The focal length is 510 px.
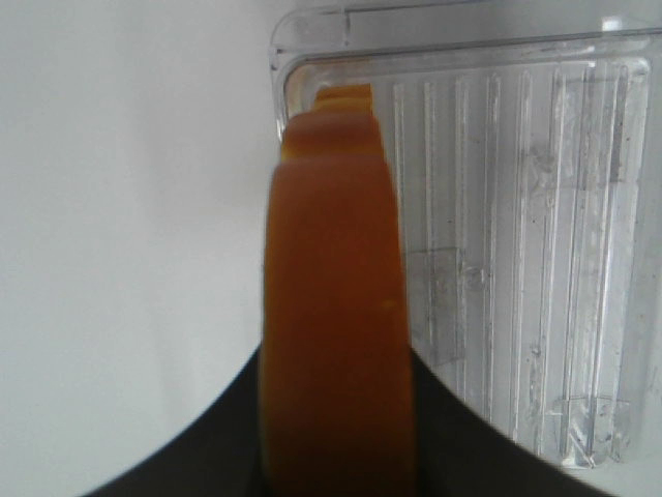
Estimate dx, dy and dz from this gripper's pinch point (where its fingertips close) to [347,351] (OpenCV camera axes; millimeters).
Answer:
(2, -16, -57)

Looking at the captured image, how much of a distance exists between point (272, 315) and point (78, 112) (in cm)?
15.4

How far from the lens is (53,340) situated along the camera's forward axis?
0.690ft

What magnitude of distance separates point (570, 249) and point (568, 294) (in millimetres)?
19

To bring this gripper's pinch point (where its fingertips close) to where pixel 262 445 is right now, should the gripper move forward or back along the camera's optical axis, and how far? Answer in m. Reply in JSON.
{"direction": "back", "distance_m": 0.051}

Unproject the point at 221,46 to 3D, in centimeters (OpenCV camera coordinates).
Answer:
(-3.7, -6.3, 17.9)

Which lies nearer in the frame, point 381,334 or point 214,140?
point 381,334

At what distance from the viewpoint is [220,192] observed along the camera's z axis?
0.194 metres

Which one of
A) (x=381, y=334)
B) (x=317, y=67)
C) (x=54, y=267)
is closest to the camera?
(x=381, y=334)

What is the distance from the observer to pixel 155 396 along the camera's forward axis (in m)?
0.218

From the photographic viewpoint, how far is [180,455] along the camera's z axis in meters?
0.069

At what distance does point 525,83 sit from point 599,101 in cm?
2.8

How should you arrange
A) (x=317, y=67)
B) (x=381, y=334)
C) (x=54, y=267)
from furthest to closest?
(x=54, y=267) → (x=317, y=67) → (x=381, y=334)

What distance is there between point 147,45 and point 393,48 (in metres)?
0.086

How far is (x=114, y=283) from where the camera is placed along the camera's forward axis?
0.204 meters

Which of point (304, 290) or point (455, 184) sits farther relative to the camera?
point (455, 184)

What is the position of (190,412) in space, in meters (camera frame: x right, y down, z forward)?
(-0.059, 0.080, 0.220)

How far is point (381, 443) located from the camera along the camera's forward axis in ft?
0.212

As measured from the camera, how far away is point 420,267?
0.203 meters

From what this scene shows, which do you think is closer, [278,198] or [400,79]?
[278,198]

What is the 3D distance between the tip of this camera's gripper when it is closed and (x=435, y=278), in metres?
0.095

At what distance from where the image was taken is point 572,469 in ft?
0.752

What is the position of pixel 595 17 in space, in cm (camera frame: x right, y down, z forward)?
(9.1, -7.2, 17.7)

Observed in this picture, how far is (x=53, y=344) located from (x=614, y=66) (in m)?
0.239

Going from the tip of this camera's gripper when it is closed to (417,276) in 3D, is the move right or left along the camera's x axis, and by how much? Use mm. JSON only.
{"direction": "right", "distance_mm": 35}

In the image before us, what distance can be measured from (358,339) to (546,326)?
171mm

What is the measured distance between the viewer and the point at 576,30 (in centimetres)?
17.8
